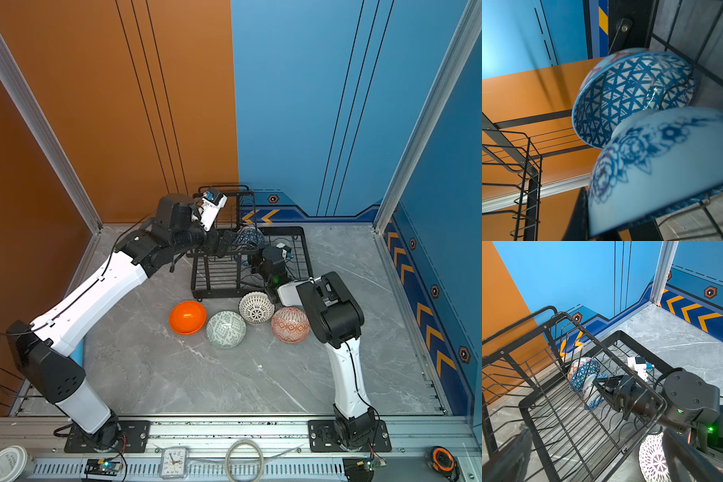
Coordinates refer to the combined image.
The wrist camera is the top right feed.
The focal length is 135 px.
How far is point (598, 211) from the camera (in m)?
0.061
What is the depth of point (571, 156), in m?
0.561
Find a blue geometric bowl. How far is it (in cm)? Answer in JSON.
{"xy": [622, 97], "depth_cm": 17.2}
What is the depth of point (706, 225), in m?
0.149
